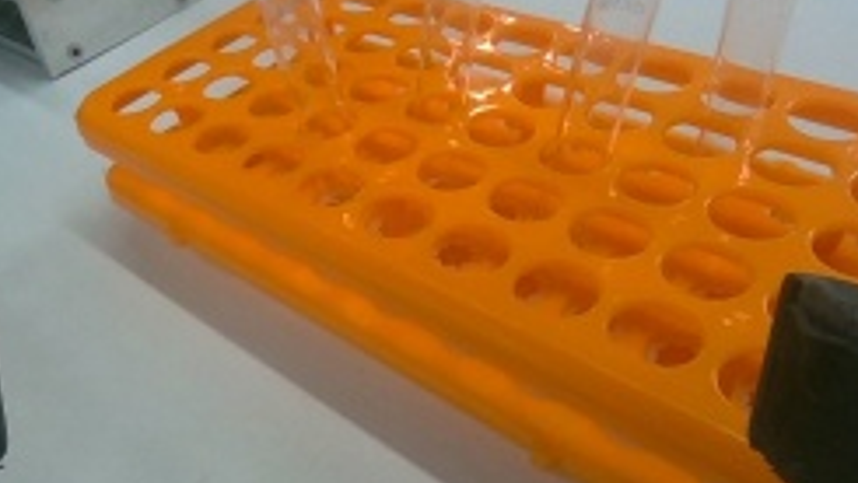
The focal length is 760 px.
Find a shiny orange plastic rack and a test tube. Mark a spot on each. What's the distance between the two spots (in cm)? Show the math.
Shiny orange plastic rack: pixel (551, 285), depth: about 17.3 cm
Test tube: pixel (593, 106), depth: about 19.2 cm
Offset across the image: about 4.9 cm
Depth offset = 19.2 - 17.3 = 1.9 cm
Straight-line distance = sqrt(offset across the image^2 + depth offset^2) = sqrt(4.9^2 + 1.9^2) = 5.3 cm
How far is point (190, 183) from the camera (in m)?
0.22
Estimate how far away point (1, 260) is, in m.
0.28
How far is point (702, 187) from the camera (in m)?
0.18
